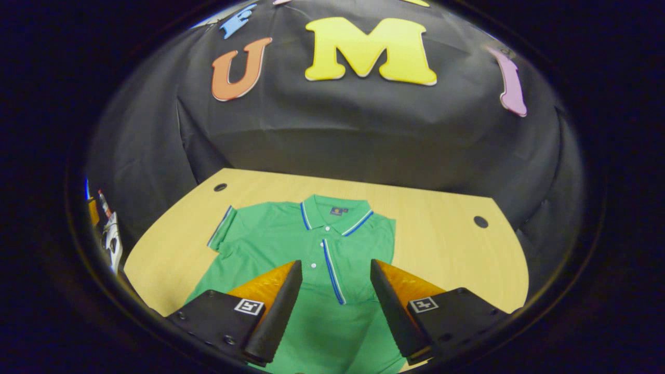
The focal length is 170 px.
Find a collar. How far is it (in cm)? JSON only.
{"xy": [347, 225], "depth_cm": 36.5}
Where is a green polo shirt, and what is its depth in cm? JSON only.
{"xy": [326, 231], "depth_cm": 34.4}
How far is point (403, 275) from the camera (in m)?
0.11
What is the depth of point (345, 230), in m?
0.35
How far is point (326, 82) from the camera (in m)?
0.36
